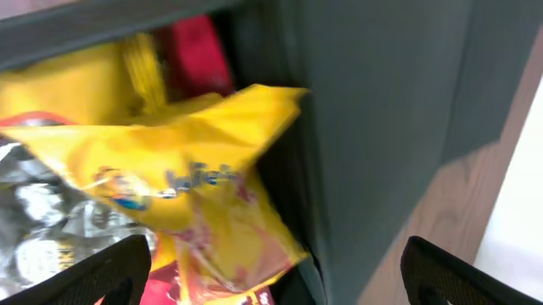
Operator: Could you estimate how far the yellow-orange packet at <195, 177> is from the fingertips of the gripper, in millimetres? Return JSON.
Robot: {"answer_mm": 39}
